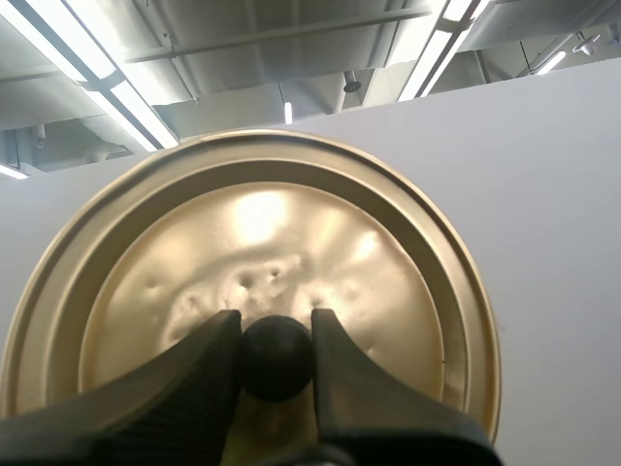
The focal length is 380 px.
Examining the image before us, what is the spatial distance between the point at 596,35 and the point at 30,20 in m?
3.60

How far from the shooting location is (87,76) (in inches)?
78.38

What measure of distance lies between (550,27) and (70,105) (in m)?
3.17

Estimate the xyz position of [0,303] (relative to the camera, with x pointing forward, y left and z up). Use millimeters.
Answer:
(357, 303, -68)

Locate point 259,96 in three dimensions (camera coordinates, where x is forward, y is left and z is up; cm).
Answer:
(285.4, 43.8, 102.7)

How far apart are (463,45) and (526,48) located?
3.698 feet

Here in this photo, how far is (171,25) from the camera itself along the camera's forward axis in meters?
1.68

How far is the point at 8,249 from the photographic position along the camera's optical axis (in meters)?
0.37

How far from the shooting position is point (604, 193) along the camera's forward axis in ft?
1.23

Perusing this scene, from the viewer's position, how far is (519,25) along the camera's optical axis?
2210 millimetres

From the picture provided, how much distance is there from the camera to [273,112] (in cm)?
283.7

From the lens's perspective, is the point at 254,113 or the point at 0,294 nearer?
the point at 0,294

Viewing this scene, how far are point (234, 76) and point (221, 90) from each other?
226mm

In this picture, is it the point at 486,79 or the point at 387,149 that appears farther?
the point at 486,79

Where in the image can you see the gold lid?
[263,228]

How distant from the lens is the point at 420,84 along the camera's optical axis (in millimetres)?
2523

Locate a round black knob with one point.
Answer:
(277, 364)

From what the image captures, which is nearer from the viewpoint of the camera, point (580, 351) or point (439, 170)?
point (580, 351)

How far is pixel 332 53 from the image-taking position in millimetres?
2193
